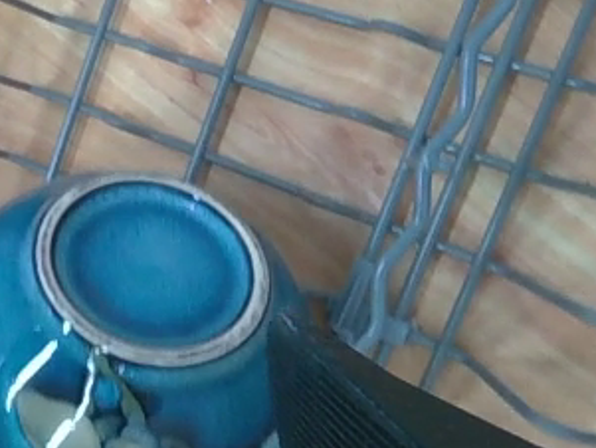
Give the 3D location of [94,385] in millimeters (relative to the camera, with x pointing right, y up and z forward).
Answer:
(-47, -38, 194)

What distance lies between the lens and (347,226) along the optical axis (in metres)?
0.29

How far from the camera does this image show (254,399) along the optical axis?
0.21m

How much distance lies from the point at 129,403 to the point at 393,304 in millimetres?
113

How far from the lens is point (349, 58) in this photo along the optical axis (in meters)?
0.29

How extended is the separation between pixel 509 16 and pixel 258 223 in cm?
10.1

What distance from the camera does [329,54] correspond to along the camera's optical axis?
0.970 ft

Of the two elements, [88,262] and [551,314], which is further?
[551,314]

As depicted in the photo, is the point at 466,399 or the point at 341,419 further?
the point at 466,399

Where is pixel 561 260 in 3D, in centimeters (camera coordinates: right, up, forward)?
(7.3, -1.0, 27.2)

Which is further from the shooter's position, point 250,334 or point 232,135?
point 232,135

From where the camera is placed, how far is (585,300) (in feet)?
0.88

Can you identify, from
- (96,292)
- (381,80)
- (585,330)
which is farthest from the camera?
(381,80)

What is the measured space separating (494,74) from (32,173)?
0.17 m

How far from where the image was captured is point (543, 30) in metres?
0.28

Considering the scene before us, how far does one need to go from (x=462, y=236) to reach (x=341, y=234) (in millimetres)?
37

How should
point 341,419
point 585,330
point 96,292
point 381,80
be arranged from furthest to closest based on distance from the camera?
point 381,80 → point 585,330 → point 96,292 → point 341,419

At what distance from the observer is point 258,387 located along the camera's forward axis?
8.34 inches

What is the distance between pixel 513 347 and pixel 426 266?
0.03 meters

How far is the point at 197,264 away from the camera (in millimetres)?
219

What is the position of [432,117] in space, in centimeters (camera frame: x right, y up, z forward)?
(4.0, 3.3, 28.1)

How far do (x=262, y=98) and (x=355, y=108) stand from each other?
0.03 meters

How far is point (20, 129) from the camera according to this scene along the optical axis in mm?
336
